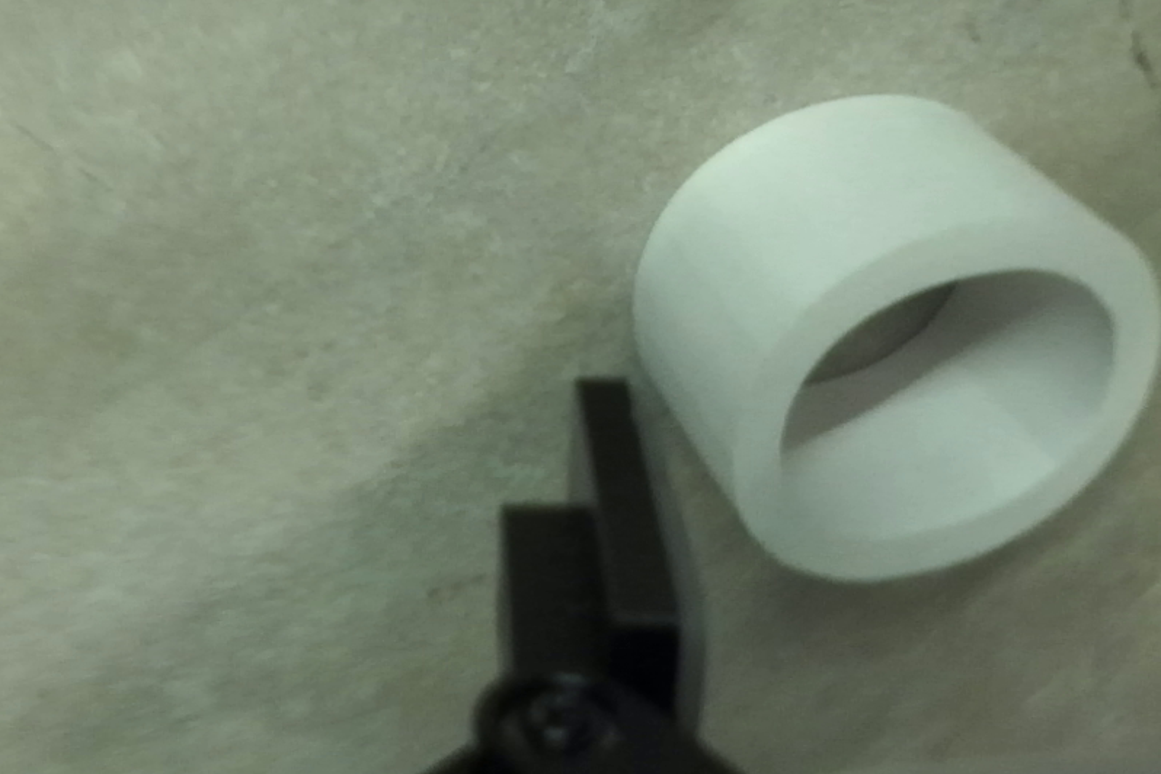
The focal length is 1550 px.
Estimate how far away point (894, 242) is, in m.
0.20
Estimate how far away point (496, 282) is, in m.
0.24
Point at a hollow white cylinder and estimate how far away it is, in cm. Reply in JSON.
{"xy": [765, 278], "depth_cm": 21.2}
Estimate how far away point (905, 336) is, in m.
0.26
